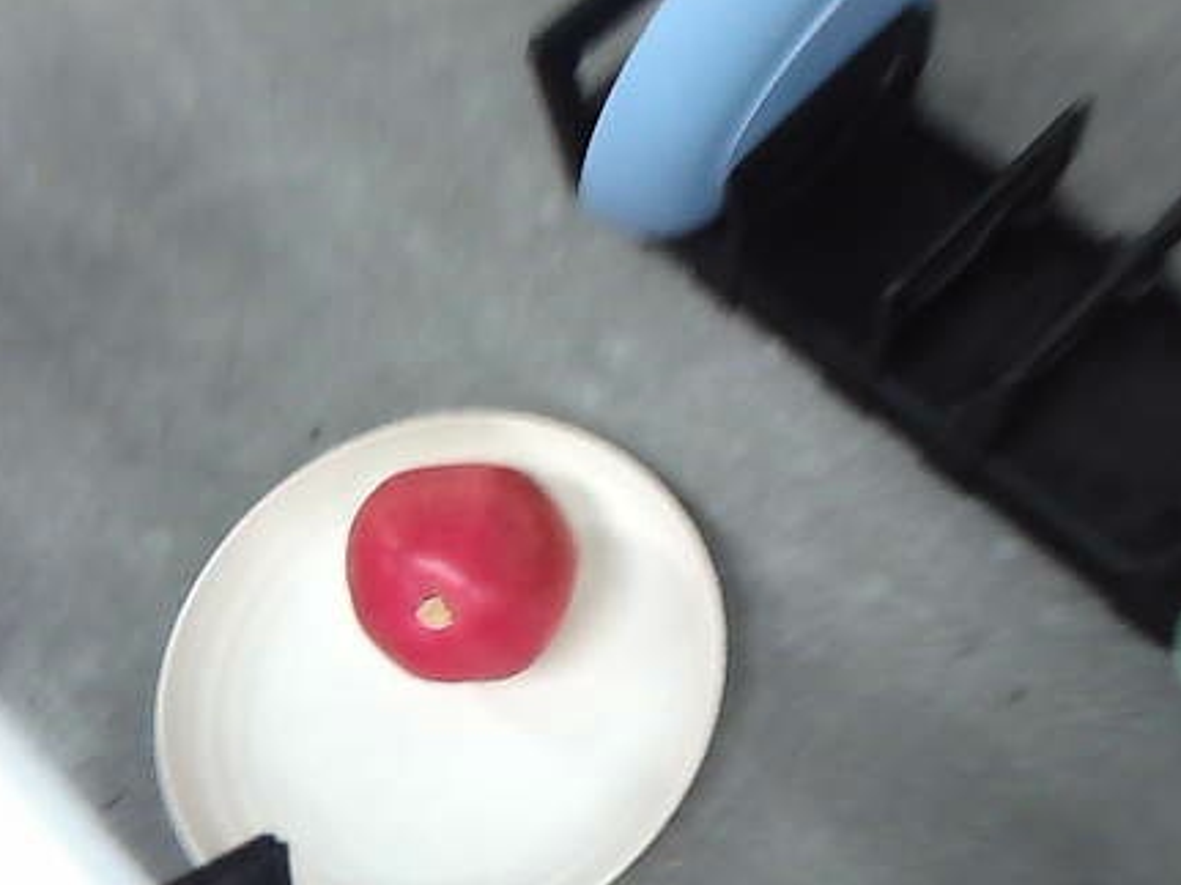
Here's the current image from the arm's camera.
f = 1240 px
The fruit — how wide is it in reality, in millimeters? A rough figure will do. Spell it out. Seventy-four millimetres
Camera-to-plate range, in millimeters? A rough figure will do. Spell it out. Four hundred forty millimetres
